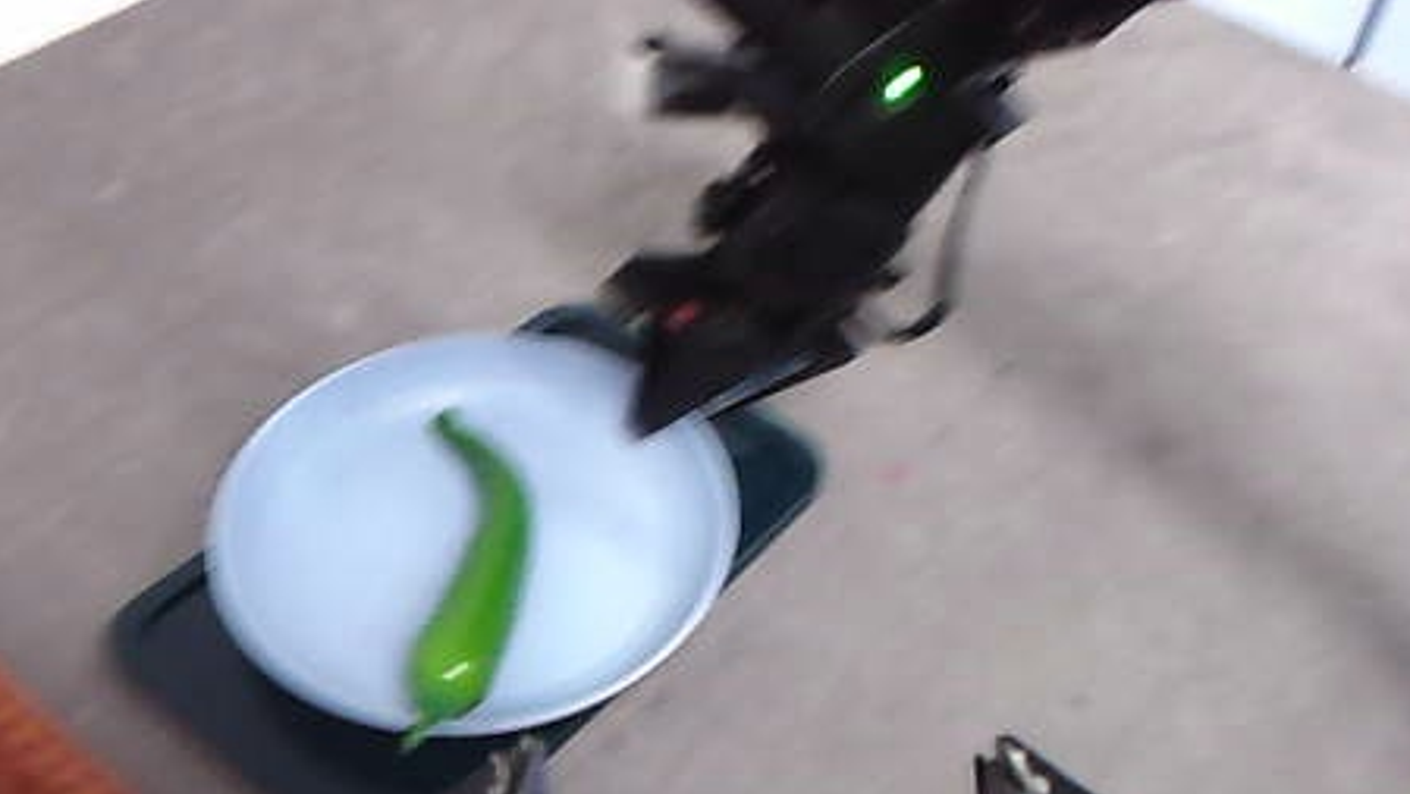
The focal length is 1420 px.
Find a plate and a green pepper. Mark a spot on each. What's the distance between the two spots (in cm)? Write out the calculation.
Plate: pixel (343, 516), depth ≈ 59.6 cm
Green pepper: pixel (463, 648), depth ≈ 52.8 cm
Difference in the image plane ≈ 8.0 cm
Depth difference = 59.6 − 52.8 = 6.8 cm
Distance = √(difference in the image plane² + depth difference²) = √(8.0² + 6.8²) = 10.5 cm
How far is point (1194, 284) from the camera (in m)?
0.740
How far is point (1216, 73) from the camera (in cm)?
87.0
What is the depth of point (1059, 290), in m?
0.729
